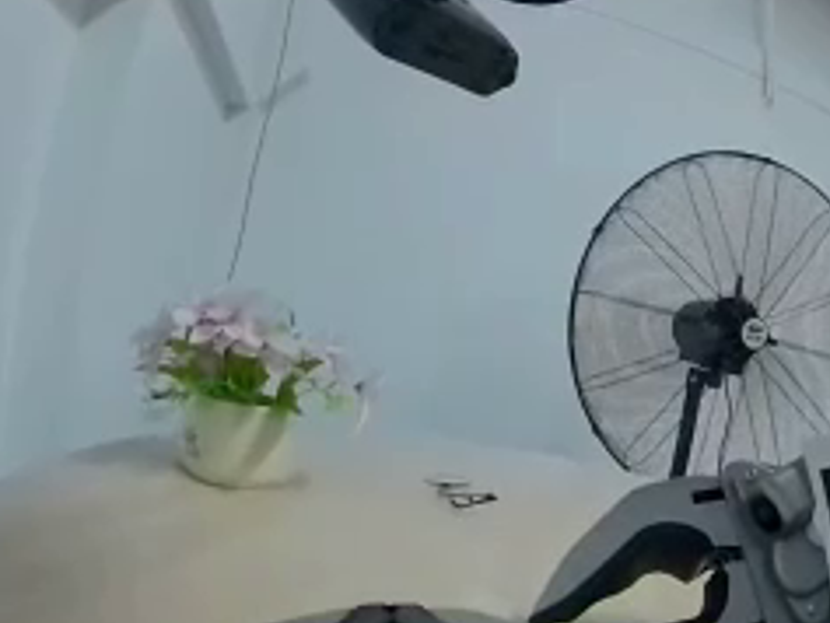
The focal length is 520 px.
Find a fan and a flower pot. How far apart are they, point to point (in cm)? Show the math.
Fan: pixel (719, 313), depth: about 104.7 cm
Flower pot: pixel (229, 449), depth: about 47.0 cm
Difference across the image: about 90.1 cm
Depth difference = 104.7 - 47.0 = 57.7 cm
Total distance = sqrt(difference across the image^2 + depth difference^2) = sqrt(90.1^2 + 57.7^2) = 107.0 cm
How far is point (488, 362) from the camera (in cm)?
157.9
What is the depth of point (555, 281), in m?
1.592
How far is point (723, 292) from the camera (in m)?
1.058
